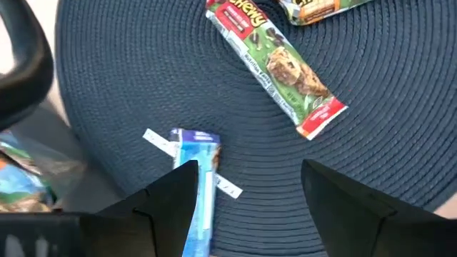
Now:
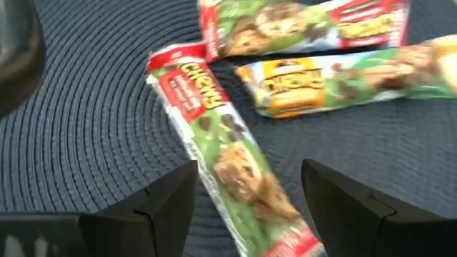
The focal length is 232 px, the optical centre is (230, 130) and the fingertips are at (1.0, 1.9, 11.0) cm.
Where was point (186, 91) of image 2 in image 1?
[237, 17]
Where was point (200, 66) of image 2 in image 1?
out of view
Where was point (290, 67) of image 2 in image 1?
out of view
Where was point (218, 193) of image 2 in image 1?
[271, 84]
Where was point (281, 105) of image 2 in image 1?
[308, 13]
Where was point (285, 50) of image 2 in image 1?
out of view
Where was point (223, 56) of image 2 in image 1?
out of view
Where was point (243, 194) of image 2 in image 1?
[290, 81]
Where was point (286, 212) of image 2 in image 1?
[321, 89]
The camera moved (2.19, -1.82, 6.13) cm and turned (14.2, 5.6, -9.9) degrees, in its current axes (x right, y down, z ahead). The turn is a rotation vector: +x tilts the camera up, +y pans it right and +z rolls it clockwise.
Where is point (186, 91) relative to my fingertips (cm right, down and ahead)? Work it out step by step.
Match in image 1: (237, 17)
Lens distortion: small
Without the rotation = (237, 17) rotated by (-14.2, -5.6, 9.9) degrees = (228, 82)
Parallax in x = 228 - 186 = 42 px
Pixels from centre = 228 - 230 = -2 px
Depth = (focal length * move right - pixels from centre * move ahead) / parallax = (232 * 2.19 - (-2) * 6.13) / 42 = (508.08 - (-12.26)) / 42 = 520.34 / 42 = 12.4 cm
Right of the camera = (x - centre x) * depth / focal length = (186 - 230) * 12.4 / 232 = -2.4 cm
Down from the camera = (y - centre y) * depth / focal length = (91 - 130) * 12.4 / 232 = -2.1 cm
From the fingertips = (right, down, depth) - fingertips = (-2.4, -2.1, 12.4) - (1.0, 1.9, 11.0) = (-3.4, -4.0, 1.4) cm
Is that point where the fingertips would close? no
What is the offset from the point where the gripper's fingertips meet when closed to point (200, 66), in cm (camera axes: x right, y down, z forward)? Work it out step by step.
Match in image 1: out of view, so can't triangulate
Depth by eye ≈ 13.5 cm
Right of the camera = (x - centre x) * depth / focal length = (200 - 230) * 13.5 / 232 = -1.7 cm
Down from the camera = (y - centre y) * depth / focal length = (66 - 130) * 13.5 / 232 = -3.7 cm
From the fingertips = (right, down, depth) - fingertips = (-1.7, -3.7, 13.5) - (1.0, 1.9, 11.0) = (-2.7, -5.6, 2.5) cm
Is that point where the fingertips would close? no
